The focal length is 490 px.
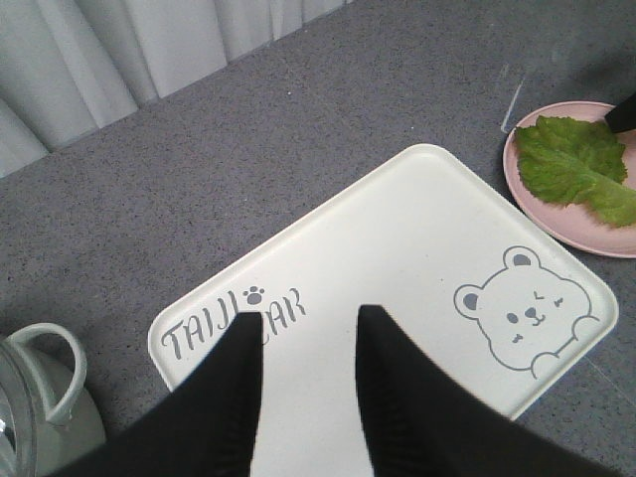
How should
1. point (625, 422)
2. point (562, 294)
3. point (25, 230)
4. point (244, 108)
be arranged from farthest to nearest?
1. point (244, 108)
2. point (25, 230)
3. point (562, 294)
4. point (625, 422)

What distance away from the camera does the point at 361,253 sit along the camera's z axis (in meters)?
0.49

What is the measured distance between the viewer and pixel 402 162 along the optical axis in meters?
0.55

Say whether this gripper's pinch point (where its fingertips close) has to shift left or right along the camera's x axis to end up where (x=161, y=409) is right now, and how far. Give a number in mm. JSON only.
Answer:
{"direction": "left", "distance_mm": 22}

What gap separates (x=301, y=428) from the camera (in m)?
0.41

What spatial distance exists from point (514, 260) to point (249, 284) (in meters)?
0.26

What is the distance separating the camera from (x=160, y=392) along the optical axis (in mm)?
438

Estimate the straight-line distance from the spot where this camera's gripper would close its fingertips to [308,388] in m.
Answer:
0.33

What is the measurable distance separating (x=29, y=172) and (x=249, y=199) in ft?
0.85

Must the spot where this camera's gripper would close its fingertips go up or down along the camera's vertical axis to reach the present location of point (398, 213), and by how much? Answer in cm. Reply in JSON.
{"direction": "up", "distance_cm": 3.6}

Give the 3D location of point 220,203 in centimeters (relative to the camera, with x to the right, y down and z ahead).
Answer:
(-9.2, -1.7, 53.8)

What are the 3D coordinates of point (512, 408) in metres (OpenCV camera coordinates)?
(0.172, 0.157, 0.412)

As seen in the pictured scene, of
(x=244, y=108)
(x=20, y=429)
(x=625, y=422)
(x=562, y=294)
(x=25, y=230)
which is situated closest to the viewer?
(x=20, y=429)

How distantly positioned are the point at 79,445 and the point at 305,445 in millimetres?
171

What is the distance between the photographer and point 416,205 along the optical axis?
0.52 m

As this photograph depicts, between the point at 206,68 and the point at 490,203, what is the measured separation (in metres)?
0.38

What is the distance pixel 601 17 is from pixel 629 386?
49.8 cm

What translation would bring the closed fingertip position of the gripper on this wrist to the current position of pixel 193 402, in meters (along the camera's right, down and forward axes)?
(-0.017, -0.002, -0.043)

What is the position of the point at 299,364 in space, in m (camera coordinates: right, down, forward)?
(-0.004, 0.130, 0.441)

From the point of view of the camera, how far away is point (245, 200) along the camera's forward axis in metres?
0.54

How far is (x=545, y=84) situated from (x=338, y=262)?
0.35 m

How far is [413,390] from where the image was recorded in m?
0.08

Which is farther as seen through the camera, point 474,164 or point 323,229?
point 474,164

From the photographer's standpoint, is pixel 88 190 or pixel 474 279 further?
pixel 88 190

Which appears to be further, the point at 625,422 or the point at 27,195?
the point at 27,195

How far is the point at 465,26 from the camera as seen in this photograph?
669mm

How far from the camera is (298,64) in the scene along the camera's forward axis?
2.117 ft
